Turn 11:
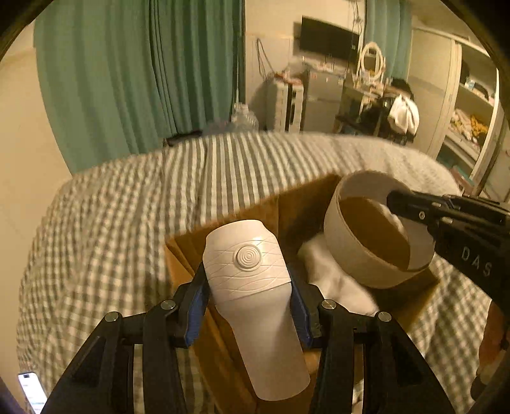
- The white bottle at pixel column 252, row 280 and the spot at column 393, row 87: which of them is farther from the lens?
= spot at column 393, row 87
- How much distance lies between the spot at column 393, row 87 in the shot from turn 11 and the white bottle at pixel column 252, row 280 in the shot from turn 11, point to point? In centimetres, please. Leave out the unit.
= 284.2
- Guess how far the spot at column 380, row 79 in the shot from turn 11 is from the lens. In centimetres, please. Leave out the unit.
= 153.8
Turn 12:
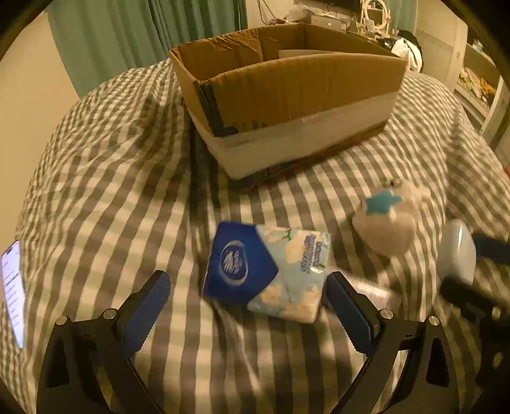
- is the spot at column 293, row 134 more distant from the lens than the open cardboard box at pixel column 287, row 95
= Yes
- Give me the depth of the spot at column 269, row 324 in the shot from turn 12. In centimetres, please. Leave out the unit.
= 11.2
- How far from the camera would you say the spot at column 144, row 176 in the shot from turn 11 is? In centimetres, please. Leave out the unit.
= 33.6
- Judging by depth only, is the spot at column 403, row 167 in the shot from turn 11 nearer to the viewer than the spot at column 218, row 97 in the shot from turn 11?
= Yes
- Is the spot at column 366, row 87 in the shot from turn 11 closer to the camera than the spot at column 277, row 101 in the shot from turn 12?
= No
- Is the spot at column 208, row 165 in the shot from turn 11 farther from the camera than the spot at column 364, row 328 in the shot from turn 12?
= Yes
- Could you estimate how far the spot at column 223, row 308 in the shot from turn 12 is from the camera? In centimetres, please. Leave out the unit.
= 12.0
